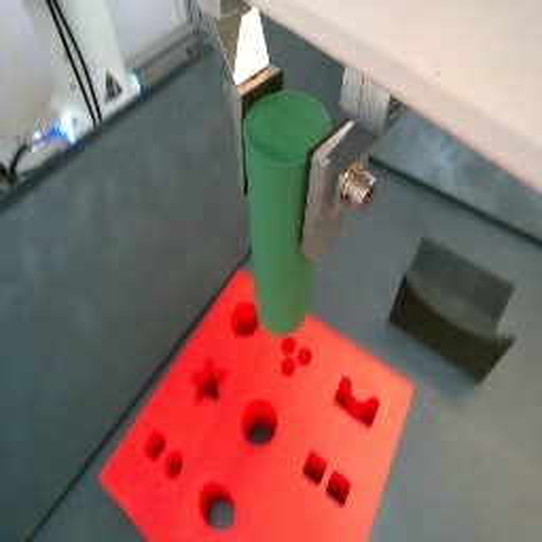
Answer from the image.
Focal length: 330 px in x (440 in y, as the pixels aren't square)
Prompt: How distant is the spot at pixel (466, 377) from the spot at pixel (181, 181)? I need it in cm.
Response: 40.9

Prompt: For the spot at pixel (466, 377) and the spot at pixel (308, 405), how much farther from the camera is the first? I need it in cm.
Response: 6.0

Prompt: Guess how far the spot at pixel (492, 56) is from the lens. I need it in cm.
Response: 5.7

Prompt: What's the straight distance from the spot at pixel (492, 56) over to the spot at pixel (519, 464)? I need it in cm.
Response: 41.9

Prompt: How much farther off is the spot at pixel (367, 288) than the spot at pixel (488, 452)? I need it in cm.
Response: 11.2

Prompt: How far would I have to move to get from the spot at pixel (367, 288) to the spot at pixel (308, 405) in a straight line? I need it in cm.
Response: 18.5

